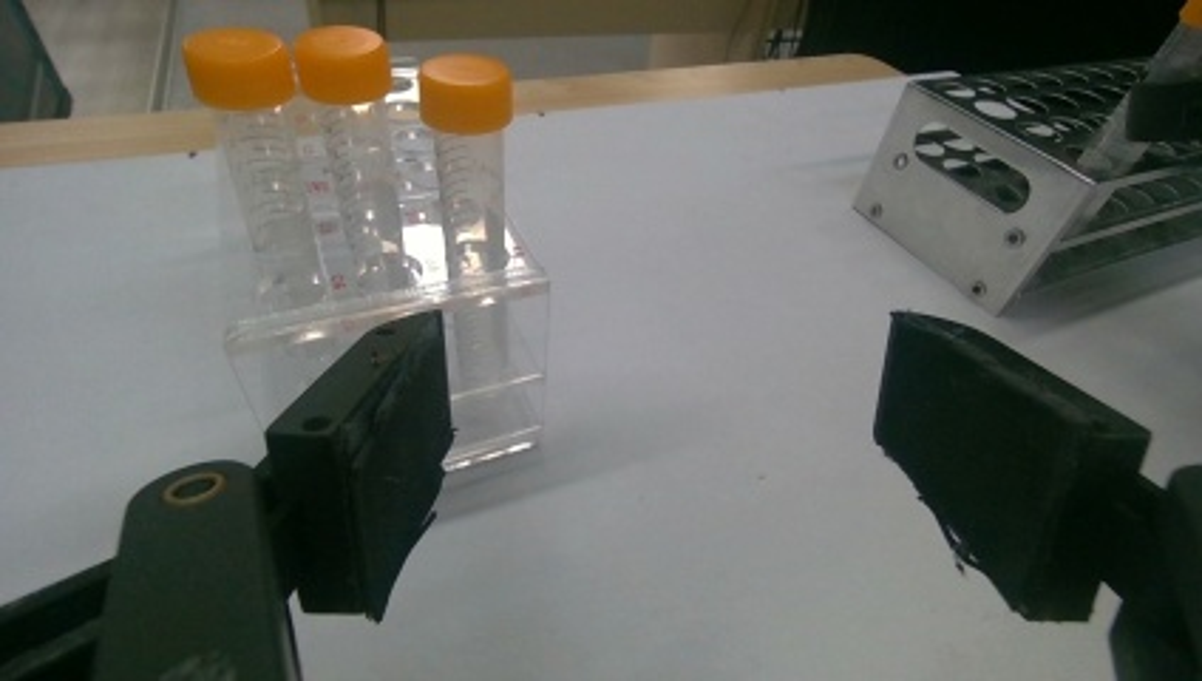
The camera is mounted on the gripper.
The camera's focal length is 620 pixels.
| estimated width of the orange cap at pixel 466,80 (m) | 0.020 |
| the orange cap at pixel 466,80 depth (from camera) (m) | 0.132 |
